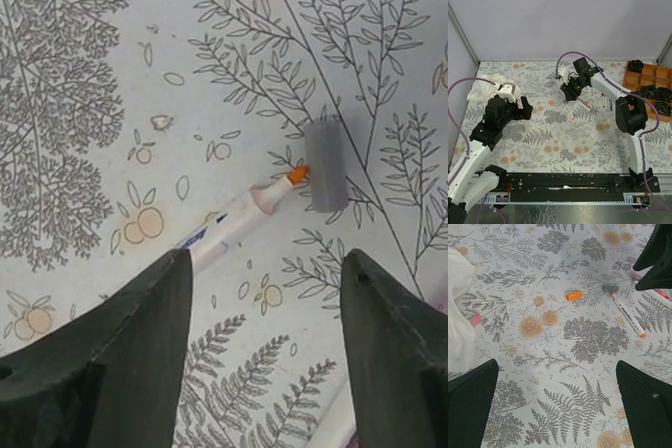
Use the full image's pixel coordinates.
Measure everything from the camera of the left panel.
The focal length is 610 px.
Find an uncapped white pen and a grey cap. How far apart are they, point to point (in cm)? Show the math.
Uncapped white pen: pixel (242, 217), depth ≈ 21.8 cm
Grey cap: pixel (324, 164), depth ≈ 20.9 cm
Difference in the image plane ≈ 3.4 cm
Depth difference = 21.8 - 20.9 = 0.9 cm
Straight-line distance = sqrt(difference in the image plane^2 + depth difference^2) = sqrt(3.4^2 + 0.9^2) = 3.5 cm
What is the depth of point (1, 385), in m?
0.069
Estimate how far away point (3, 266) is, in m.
0.230
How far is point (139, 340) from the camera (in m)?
0.091
